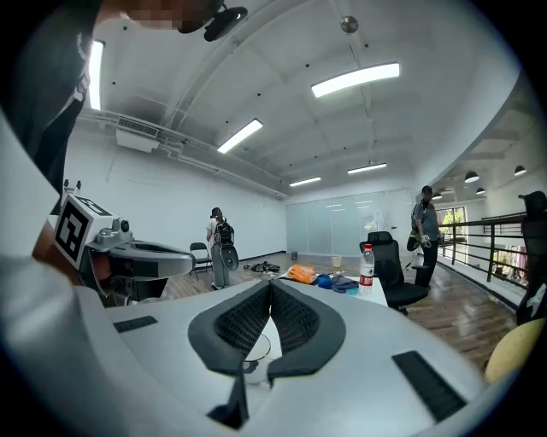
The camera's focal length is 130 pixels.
What's the depth to the bottle? Give it in centimetres. Roughly is fine. Return JSON. Answer: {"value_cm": 50}
